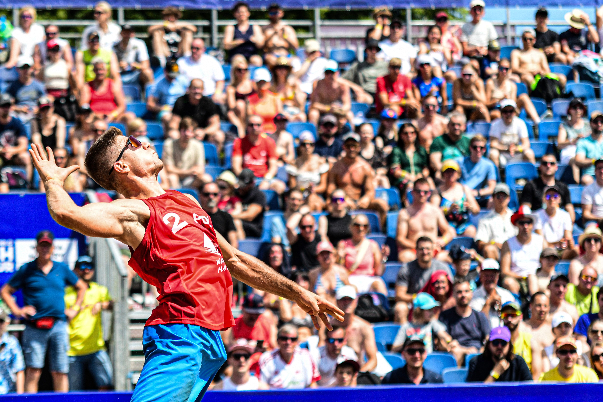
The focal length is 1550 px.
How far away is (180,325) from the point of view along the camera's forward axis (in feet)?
21.7

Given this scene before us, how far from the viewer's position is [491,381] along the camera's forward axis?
527 inches

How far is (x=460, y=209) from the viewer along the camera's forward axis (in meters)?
17.8

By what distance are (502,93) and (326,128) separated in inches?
132

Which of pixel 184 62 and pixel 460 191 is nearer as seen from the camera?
pixel 460 191

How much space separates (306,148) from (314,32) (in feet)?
23.2

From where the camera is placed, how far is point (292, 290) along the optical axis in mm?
7508

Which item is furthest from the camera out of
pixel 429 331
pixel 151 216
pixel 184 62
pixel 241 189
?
pixel 184 62

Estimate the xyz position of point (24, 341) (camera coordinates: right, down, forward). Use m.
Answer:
(-2.60, 1.32, 14.59)

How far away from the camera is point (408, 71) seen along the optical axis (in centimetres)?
2294

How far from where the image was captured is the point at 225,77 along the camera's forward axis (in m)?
22.8

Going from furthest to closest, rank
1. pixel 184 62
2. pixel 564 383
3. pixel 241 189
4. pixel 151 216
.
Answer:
pixel 184 62 > pixel 241 189 > pixel 564 383 > pixel 151 216

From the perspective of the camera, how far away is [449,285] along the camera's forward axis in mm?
15461

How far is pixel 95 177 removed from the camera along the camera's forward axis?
24.0 feet

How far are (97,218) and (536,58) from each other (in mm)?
17519

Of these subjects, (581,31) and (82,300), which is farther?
(581,31)

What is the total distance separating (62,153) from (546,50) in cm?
917

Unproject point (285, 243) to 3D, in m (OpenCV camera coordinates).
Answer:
(-0.18, 0.46, 16.97)

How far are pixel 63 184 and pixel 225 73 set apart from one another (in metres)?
15.9

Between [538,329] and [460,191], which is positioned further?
[460,191]

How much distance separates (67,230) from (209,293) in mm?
8872

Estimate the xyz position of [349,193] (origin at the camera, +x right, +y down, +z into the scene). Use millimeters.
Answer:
(567, -86, 18250)

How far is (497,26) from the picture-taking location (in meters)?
26.8
